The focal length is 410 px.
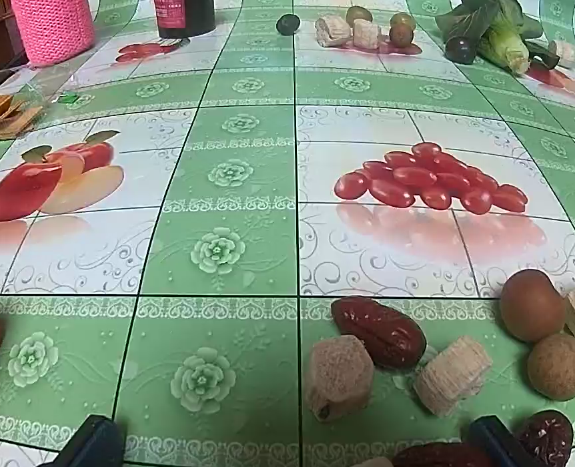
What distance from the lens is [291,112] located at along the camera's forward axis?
23.0 centimetres

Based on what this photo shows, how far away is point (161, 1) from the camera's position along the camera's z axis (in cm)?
32.8

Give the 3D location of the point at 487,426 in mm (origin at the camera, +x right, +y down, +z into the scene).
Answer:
(54, 50, 92)

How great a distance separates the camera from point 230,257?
0.151 meters

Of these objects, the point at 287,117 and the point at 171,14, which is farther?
the point at 171,14

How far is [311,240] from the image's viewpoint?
0.515 ft

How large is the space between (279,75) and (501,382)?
0.234 metres

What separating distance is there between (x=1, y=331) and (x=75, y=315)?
3.5 centimetres

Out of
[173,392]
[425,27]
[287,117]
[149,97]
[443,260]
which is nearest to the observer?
[173,392]

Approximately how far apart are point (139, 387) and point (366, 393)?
2.69 inches

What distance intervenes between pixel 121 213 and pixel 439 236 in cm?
13.5

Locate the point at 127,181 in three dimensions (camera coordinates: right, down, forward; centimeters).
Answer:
(-7.6, -2.7, 18.7)

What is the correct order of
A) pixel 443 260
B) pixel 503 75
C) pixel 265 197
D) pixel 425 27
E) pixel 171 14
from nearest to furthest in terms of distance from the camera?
pixel 443 260 → pixel 265 197 → pixel 503 75 → pixel 171 14 → pixel 425 27

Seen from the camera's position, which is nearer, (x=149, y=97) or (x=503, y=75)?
(x=149, y=97)

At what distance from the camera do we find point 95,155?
0.682 ft

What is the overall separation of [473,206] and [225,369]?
129 millimetres

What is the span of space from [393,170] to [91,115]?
194mm

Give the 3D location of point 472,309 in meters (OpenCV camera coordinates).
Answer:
(0.066, 0.025, 0.134)

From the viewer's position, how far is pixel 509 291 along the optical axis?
122 mm

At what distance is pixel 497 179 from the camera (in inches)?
7.48

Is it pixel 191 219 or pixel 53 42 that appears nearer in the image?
pixel 191 219

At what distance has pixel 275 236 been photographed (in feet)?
0.520

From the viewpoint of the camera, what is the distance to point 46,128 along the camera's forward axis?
24.0cm
